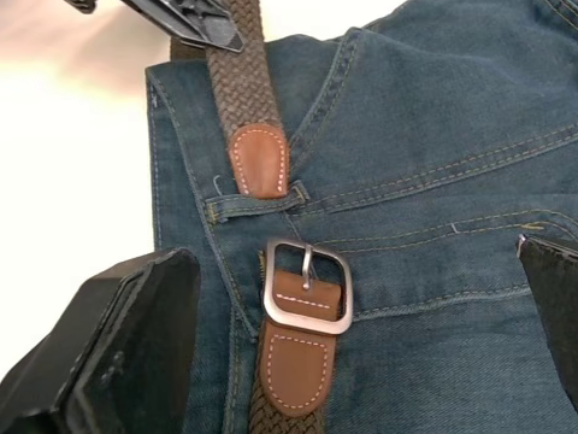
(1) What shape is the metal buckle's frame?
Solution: Square with rounded corners
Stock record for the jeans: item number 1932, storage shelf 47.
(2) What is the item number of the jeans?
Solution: 1932
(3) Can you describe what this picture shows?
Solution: A pair of blue jeans lies flat with a brown woven belt passed through a loop, while black gripper parts show at the edges.
(4) Can you tell how far the point at (4, 141) is from the camera?
Solution: 30.3 cm
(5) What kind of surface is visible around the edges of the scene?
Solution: A plain, brightly lit white surface.
